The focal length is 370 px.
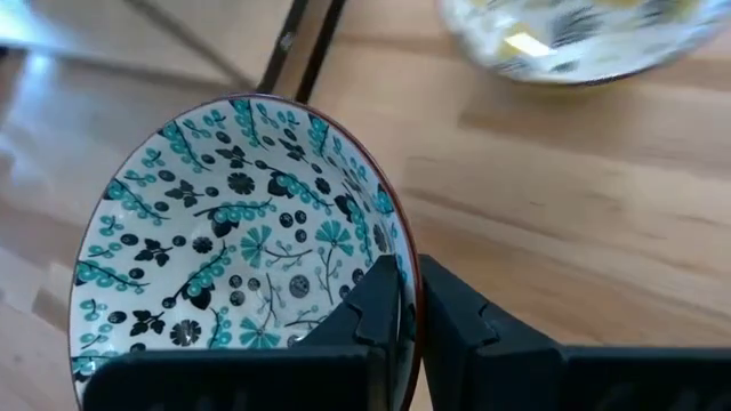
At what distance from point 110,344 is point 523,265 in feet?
0.600

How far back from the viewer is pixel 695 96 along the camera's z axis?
181mm

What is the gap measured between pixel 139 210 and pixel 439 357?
129 millimetres

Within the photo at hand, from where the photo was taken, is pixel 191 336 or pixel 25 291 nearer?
pixel 191 336

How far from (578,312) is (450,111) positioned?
0.416 feet

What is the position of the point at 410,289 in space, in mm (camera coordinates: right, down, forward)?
(9, 19, 88)

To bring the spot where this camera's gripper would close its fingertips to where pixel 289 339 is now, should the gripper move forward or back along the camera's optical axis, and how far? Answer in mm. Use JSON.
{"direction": "forward", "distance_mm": 38}

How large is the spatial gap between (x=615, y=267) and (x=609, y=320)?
25 millimetres

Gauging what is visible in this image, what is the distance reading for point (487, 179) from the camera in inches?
8.11

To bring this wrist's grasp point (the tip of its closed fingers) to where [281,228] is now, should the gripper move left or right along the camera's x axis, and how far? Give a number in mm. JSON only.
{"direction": "left", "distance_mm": 48}

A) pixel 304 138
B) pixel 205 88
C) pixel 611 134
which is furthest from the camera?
pixel 205 88

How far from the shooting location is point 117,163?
30.5 centimetres

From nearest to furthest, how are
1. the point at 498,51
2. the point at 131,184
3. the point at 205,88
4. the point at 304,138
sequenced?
the point at 304,138, the point at 131,184, the point at 498,51, the point at 205,88

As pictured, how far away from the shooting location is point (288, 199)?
0.482 feet

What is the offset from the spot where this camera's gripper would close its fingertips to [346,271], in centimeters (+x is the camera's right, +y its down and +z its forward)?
(-2.1, 0.5, 3.2)

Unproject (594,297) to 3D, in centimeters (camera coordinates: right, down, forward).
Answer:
(10.6, 4.3, 17.8)

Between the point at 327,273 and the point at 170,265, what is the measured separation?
0.065m

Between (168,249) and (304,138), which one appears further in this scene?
(168,249)

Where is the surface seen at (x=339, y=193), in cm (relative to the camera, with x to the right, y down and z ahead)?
(-1.2, -0.5, 13.5)

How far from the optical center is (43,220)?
320 millimetres

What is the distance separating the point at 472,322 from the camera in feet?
0.217

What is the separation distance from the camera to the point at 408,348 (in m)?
0.086

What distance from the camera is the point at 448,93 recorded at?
8.81 inches

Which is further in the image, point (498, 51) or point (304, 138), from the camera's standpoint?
point (498, 51)

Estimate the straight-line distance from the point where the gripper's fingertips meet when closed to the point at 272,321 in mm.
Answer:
71

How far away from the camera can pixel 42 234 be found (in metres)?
0.318

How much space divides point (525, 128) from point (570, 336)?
10.9 centimetres
